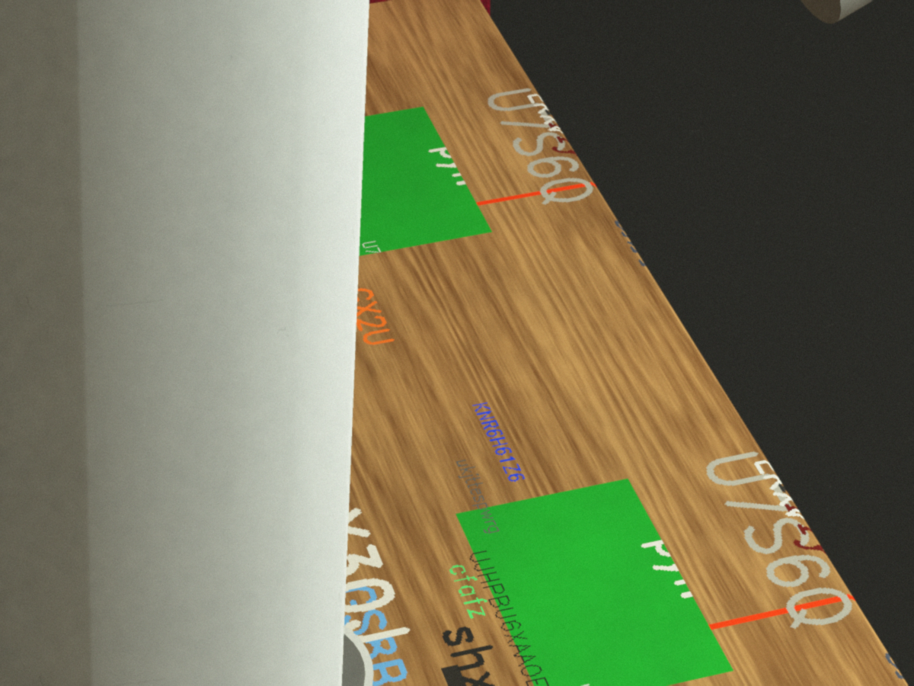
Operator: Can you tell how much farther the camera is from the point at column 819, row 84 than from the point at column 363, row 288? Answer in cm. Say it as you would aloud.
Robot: One hundred ninety-six centimetres
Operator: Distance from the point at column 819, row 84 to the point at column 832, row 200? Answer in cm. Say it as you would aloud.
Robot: Twenty-seven centimetres
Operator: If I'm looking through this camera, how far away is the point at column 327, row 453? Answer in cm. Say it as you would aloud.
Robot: Forty-four centimetres
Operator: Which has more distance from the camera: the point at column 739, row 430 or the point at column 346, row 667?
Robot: The point at column 739, row 430
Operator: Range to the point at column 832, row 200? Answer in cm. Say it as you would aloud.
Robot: Three hundred one centimetres
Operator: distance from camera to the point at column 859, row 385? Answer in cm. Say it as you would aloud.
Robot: Two hundred seventy-two centimetres
